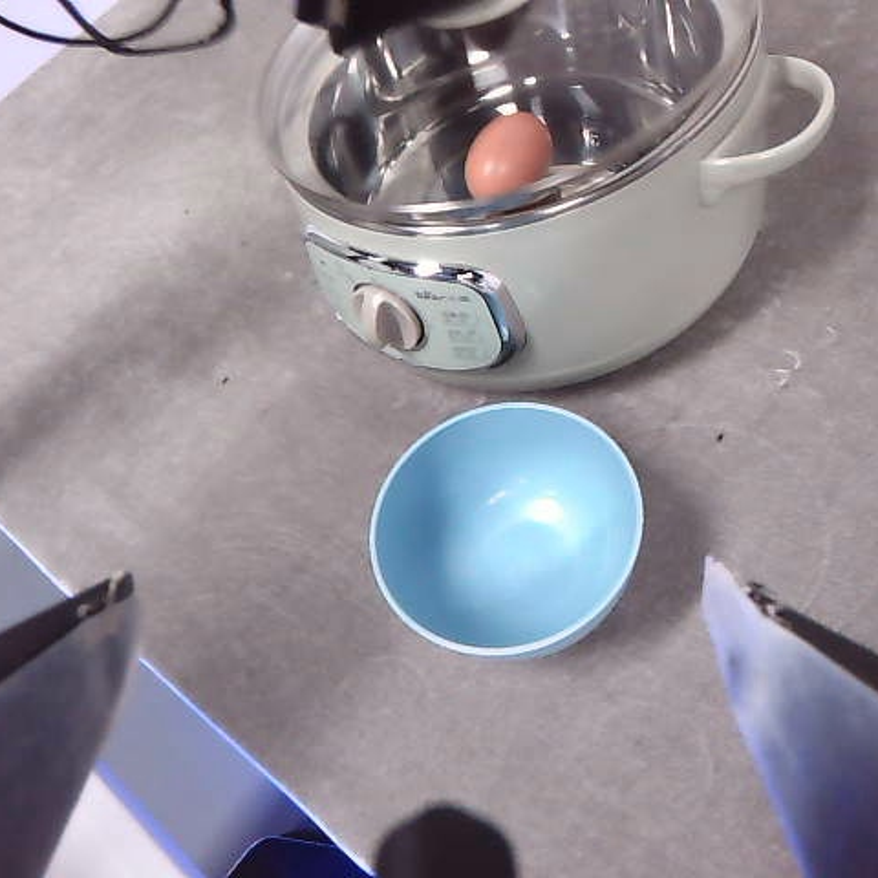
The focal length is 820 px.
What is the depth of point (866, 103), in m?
0.50
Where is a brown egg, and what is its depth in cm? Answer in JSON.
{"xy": [507, 154], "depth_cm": 43.7}
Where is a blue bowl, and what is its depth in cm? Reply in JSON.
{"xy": [507, 527], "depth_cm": 40.4}
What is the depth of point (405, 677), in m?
0.39
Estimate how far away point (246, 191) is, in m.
0.63
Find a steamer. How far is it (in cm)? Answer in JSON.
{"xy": [564, 256], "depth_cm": 35.3}
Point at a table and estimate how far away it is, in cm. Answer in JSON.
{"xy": [163, 366], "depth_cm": 54.9}
